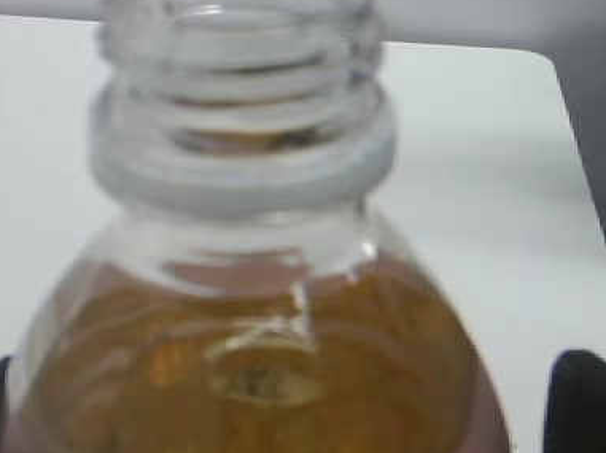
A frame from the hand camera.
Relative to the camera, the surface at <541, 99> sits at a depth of 521 millimetres.
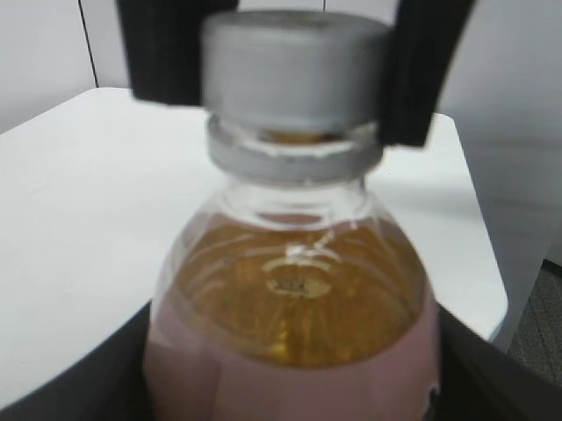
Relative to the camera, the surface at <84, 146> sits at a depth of 485 millimetres.
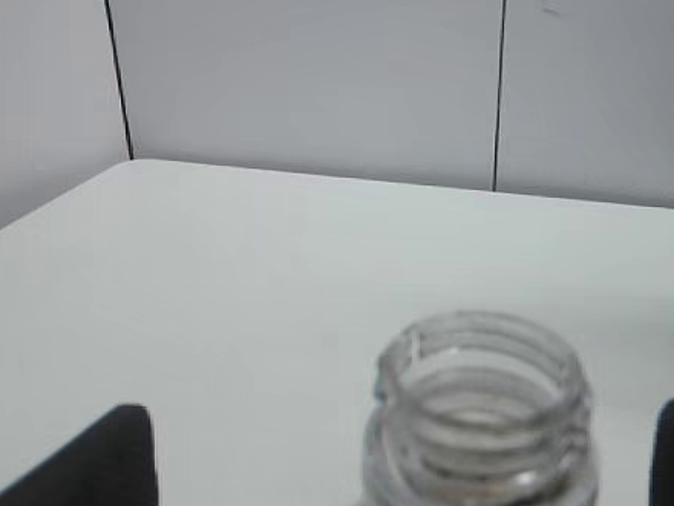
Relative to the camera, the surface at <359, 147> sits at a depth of 664 millimetres.
